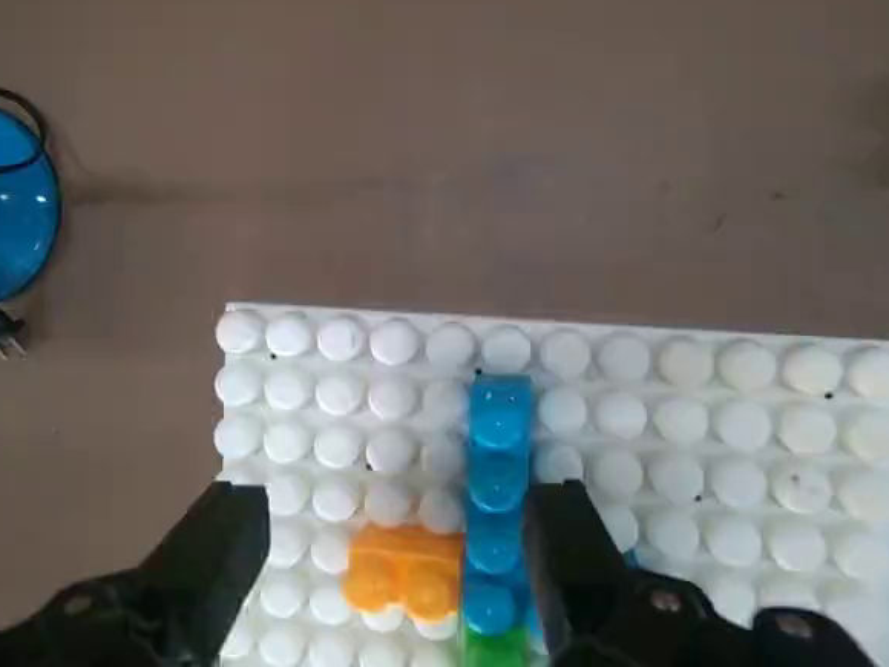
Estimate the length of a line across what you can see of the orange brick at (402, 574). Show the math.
True size ≈ 6.3 cm
Edge pixels: (346, 566), (458, 582)
Apparent size = sqrt((458 - 346)^2 + (582 - 566)^2) = 113 px
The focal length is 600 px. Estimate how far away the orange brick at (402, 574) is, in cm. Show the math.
Distance from the camera = focal length * true size / apparent size = 600 * 6.3 / 113 = 33.5 cm
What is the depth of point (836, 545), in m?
0.31
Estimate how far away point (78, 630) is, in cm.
8.5
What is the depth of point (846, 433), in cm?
30.1
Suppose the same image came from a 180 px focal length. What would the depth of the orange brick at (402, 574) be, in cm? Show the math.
Distance from the camera = focal length * true size / apparent size = 180 * 6.3 / 113 = 10.0 cm
